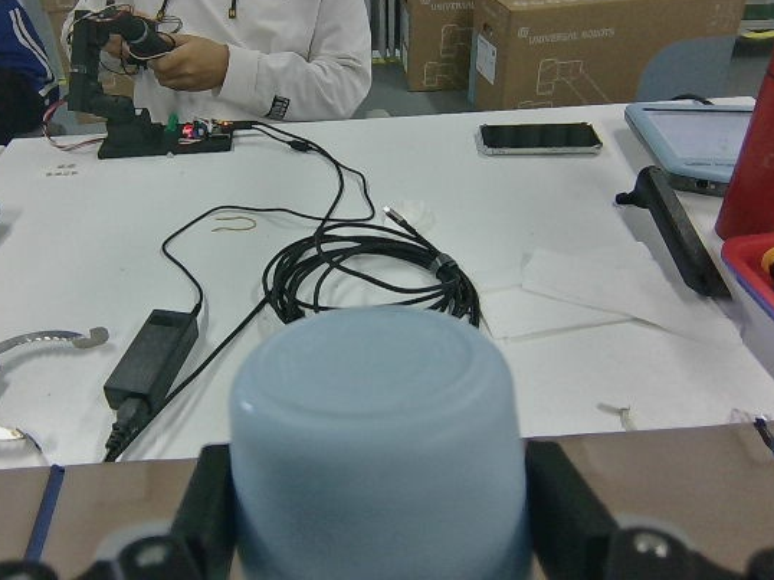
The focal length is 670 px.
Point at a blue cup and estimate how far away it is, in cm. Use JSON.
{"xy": [379, 454], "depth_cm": 11.0}
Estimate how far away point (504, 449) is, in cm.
12.1
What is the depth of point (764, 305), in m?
0.630
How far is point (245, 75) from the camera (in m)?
1.189
